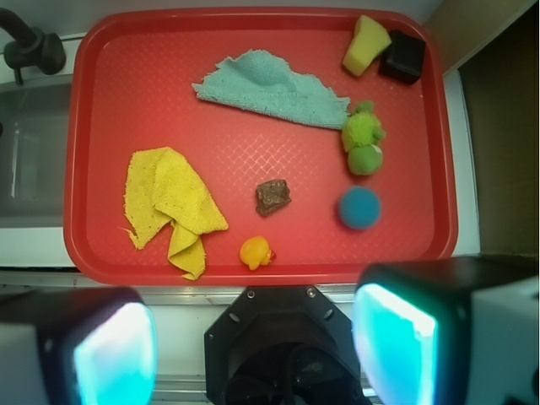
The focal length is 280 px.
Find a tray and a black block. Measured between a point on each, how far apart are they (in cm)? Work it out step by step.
Tray: pixel (253, 270), depth ~ 28.2 cm
Black block: pixel (402, 58), depth ~ 28.9 cm
Offset across the image ~ 27.8 cm
Depth offset = 28.9 - 28.2 = 0.7 cm
Straight-line distance = sqrt(offset across the image**2 + depth offset**2) = sqrt(27.8**2 + 0.7**2) = 27.8 cm
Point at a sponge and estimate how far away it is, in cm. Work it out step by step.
Location: (365, 45)
Opposite edges: (342, 65), (380, 24)
Size in the image = sqrt((380 - 342)**2 + (65 - 24)**2) = 56 px
Physical size ~ 6.2 cm
Depth = focal length * physical size / size in the image = 280 * 6.2 / 56 = 31.0 cm
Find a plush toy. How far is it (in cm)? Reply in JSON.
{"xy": [364, 142], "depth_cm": 27.0}
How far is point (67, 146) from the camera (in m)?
0.30
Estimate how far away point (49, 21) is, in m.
0.30
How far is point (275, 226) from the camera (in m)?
0.29
